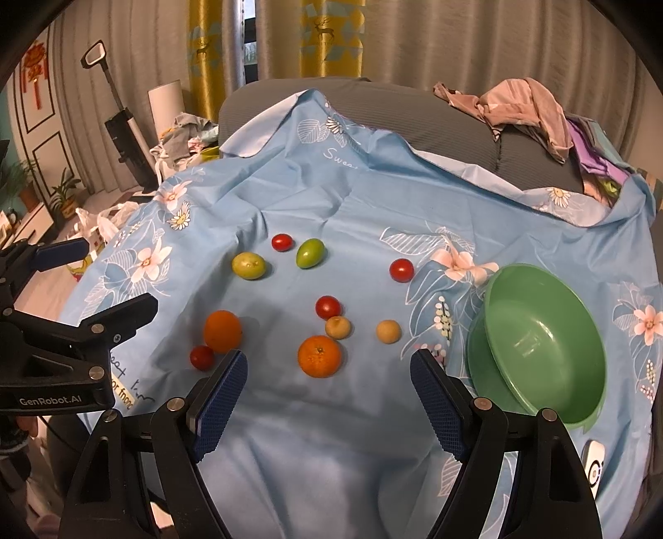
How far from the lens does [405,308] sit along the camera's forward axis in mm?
304

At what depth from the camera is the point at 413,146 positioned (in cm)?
50.6

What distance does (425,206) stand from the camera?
1.474ft

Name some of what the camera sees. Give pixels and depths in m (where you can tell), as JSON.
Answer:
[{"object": "pale blue floral bedsheet", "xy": [315, 435], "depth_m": 0.183}, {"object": "stacked green plastic bowls", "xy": [580, 415]}]

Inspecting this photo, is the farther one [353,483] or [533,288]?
[533,288]

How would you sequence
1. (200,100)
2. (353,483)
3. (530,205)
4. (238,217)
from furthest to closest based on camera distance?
(200,100)
(530,205)
(238,217)
(353,483)

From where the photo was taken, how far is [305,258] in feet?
1.079

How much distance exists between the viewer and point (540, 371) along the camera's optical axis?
0.760ft

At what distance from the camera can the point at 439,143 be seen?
48.8 cm

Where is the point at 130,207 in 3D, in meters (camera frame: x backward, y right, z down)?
(-0.570, -0.604, -0.233)

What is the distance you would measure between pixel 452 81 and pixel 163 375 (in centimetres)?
114.6

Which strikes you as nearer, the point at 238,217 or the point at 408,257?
the point at 408,257

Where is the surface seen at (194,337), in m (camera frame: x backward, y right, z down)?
(-0.254, -0.153, 0.060)

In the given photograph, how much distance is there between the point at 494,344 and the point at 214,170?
2.091 ft

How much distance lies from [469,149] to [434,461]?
0.609 meters

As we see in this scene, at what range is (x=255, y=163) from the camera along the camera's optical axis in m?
0.518

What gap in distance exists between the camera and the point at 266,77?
73.5 centimetres

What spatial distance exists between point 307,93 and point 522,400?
0.676m
